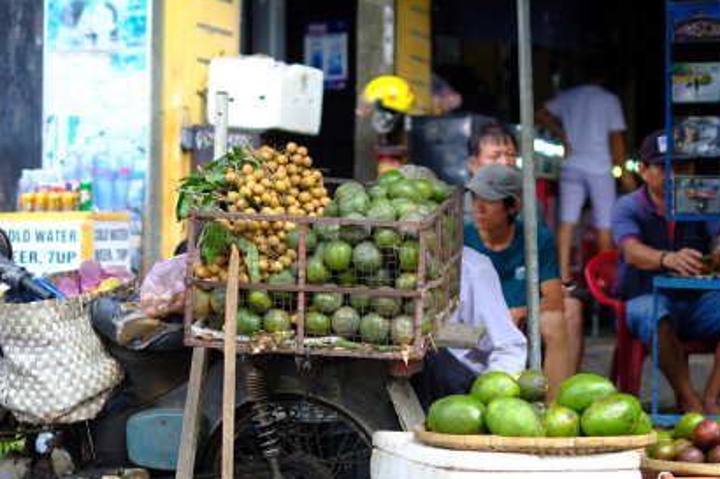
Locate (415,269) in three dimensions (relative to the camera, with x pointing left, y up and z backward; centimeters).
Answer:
(-18, -10, -407)

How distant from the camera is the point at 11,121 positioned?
8364 mm

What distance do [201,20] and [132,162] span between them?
1.07 m

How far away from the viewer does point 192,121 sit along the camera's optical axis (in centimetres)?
809

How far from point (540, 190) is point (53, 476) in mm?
6577

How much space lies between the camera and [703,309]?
6.34 metres

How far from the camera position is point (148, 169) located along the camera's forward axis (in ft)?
25.8

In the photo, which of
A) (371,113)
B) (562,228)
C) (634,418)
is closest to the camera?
(634,418)

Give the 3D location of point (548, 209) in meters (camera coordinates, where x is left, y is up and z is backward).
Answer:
(-1.70, 0.27, -10.96)

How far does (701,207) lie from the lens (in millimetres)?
5928

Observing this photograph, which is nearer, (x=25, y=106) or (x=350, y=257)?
(x=350, y=257)

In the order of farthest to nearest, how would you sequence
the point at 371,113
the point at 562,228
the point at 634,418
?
the point at 562,228
the point at 371,113
the point at 634,418

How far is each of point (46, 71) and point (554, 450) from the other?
547 centimetres

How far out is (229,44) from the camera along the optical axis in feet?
28.0

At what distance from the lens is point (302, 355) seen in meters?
4.25

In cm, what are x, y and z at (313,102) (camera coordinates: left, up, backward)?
(31, 93, -829)

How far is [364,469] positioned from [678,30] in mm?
2789

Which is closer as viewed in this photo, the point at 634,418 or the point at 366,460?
the point at 634,418

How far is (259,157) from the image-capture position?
14.2ft

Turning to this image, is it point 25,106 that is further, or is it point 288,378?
point 25,106

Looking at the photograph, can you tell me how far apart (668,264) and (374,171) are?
7.91ft

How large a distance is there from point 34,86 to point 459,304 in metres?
4.49

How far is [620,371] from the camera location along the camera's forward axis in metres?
6.59
